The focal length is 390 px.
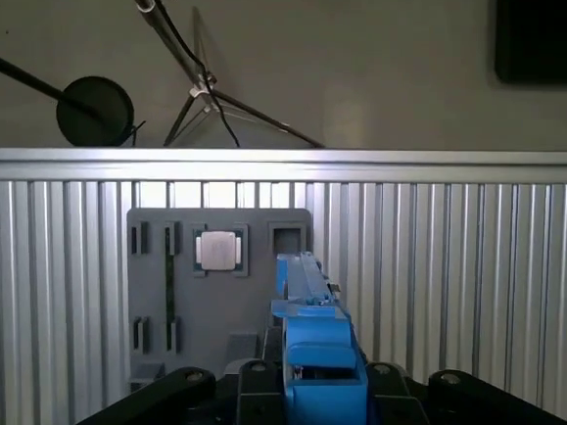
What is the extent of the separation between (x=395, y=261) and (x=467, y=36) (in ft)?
3.910

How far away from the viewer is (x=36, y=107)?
47.03 inches

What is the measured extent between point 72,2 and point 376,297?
4.409 ft

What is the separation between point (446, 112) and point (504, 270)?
0.979 m

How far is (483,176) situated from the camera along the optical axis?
45.7 centimetres

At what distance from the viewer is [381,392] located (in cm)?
10.2

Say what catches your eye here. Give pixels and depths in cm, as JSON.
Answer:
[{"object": "small square silver chip", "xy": [218, 249], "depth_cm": 42.0}, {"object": "grey fixture tray", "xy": [155, 271], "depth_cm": 42.3}, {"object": "slatted aluminium table", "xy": [468, 271], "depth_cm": 45.7}, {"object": "blue bracket", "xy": [315, 341], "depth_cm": 11.7}]

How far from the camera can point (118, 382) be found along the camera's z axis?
427 mm

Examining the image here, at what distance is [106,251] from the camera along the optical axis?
431mm

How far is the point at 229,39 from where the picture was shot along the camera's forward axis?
1.271 metres

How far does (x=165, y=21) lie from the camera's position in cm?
52.8

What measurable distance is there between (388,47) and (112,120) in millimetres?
918

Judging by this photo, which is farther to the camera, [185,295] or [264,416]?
[185,295]

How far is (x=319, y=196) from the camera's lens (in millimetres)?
452

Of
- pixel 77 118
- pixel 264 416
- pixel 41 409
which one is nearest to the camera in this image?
pixel 264 416

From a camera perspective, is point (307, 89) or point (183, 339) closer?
point (183, 339)

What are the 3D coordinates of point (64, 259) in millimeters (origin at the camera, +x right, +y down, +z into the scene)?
(-248, 54, 427)

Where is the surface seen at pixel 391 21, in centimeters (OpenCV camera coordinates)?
(36.1, -64.3, 131.5)
